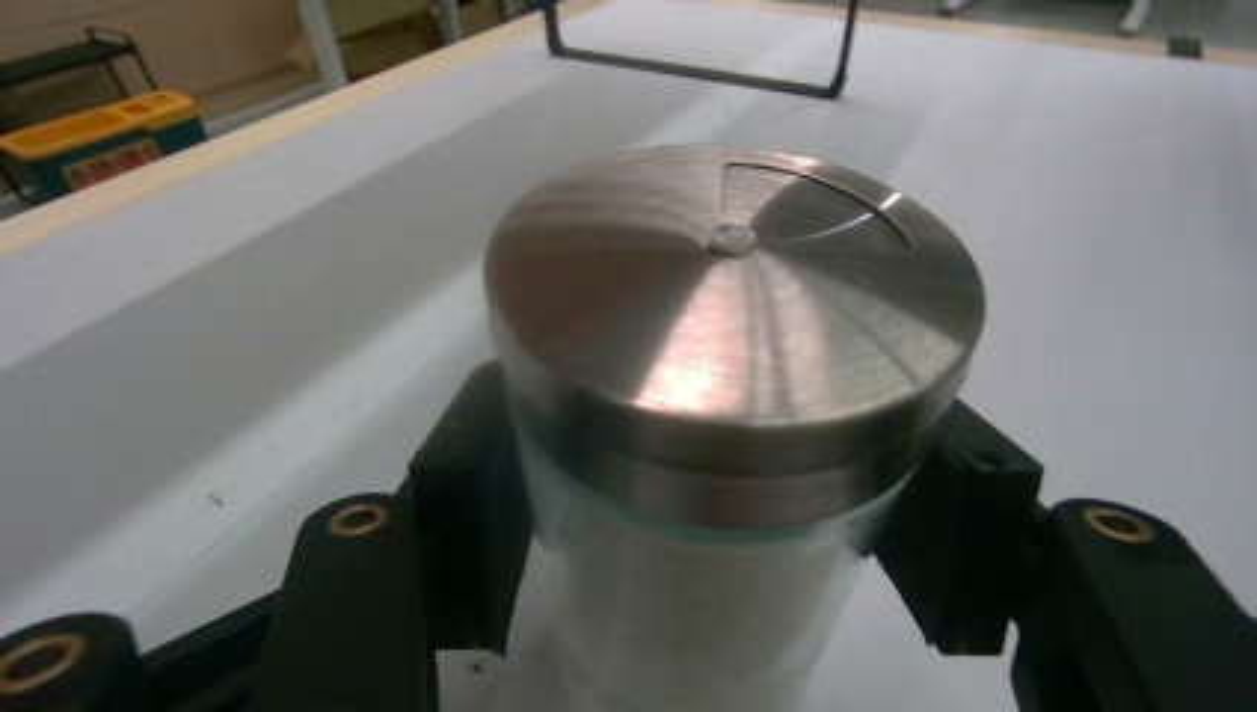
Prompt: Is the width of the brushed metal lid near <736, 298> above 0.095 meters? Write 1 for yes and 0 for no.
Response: 0

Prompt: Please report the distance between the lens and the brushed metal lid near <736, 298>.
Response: ~65 millimeters

